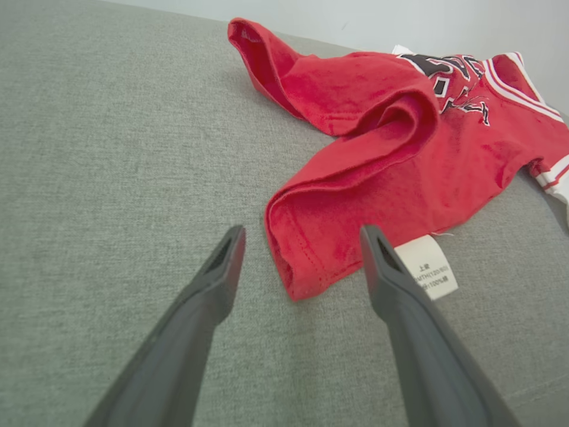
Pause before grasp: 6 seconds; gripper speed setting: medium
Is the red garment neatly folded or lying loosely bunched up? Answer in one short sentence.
It is lying loosely bunched up.
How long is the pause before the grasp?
6 seconds
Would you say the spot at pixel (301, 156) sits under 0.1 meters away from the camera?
No.
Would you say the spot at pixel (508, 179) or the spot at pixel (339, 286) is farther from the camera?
The spot at pixel (508, 179).
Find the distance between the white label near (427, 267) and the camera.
Approx. 0.152 meters.
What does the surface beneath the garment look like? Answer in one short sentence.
It is a flat grey surface with a fabric-like texture.
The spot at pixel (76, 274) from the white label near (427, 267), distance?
Approx. 0.160 meters.
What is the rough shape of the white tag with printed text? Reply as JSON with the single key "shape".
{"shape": "rectangular"}
